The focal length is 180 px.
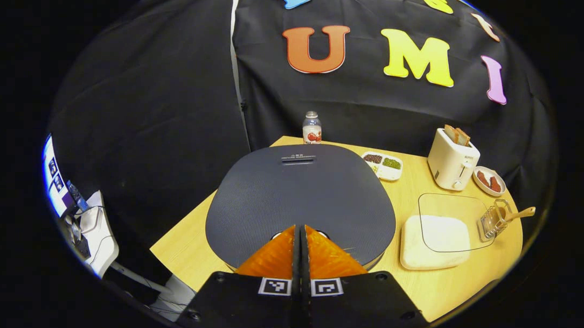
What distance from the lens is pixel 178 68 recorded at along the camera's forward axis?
533 millimetres

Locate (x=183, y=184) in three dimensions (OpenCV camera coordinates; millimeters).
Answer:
(-580, 127, 783)

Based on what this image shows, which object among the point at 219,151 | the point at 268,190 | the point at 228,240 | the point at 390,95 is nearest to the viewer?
the point at 228,240

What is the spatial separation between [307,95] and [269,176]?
0.638 m

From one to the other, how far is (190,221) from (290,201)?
35.1 centimetres

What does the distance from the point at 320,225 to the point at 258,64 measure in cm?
85.8

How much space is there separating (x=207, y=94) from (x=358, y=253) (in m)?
0.897

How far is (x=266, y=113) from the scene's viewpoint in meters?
0.861

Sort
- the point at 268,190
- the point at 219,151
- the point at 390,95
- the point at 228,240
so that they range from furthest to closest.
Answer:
the point at 219,151 > the point at 390,95 > the point at 268,190 > the point at 228,240

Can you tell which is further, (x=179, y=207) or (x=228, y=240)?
(x=179, y=207)

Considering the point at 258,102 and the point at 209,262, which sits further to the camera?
the point at 258,102

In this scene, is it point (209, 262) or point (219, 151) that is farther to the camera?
point (219, 151)

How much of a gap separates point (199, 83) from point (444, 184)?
3.562 ft

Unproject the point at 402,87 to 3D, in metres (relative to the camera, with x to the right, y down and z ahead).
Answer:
(0.451, -0.362, 0.540)

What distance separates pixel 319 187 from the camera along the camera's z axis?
0.189 meters

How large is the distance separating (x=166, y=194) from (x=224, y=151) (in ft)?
1.426

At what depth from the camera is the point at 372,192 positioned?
172 millimetres

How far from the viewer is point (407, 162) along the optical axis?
0.545 m

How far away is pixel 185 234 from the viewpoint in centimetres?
32.8

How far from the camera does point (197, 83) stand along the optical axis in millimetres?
647

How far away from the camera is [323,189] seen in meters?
0.186

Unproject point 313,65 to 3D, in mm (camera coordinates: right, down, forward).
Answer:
(85, -489, 631)

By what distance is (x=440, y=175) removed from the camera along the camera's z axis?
0.375 m
